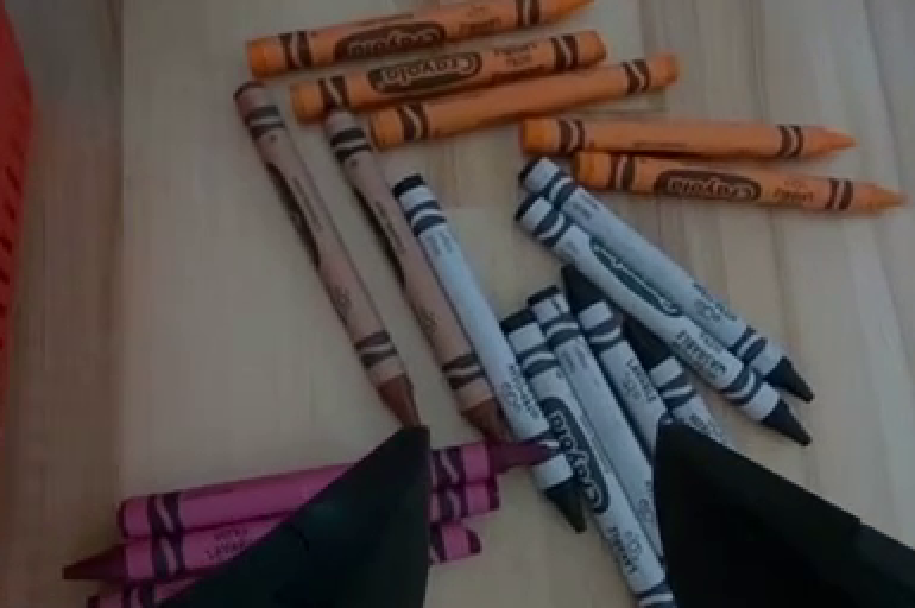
Is the orange crayon at (379, 36) less than 6 cm from the gripper's fingertips?
Answer: no
